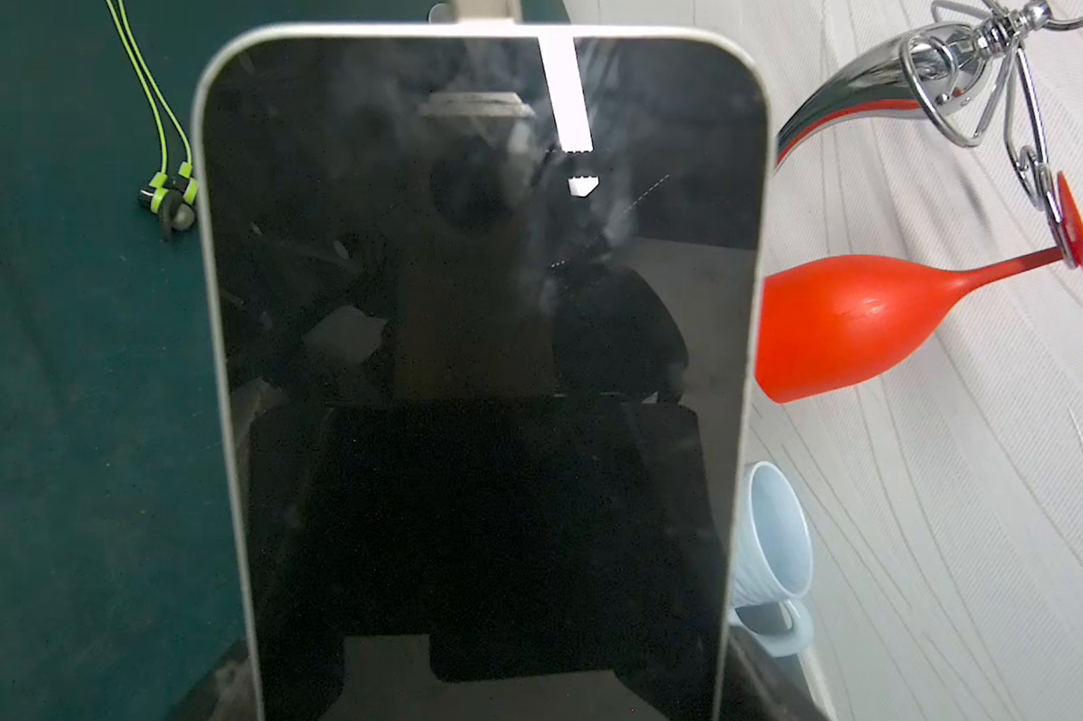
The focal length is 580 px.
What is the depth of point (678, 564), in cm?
8.2
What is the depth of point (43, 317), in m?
0.25
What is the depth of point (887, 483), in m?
0.50
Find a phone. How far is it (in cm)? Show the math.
Pixel: (482, 202)
Opposite edges: (227, 445), (741, 441)
Size in pixels = sqrt((741 - 227)^2 + (445 - 441)^2) = 514 px
True size ≈ 7.0 cm
Depth = focal length * true size / size in pixels = 580 * 7.0 / 514 = 7.9 cm
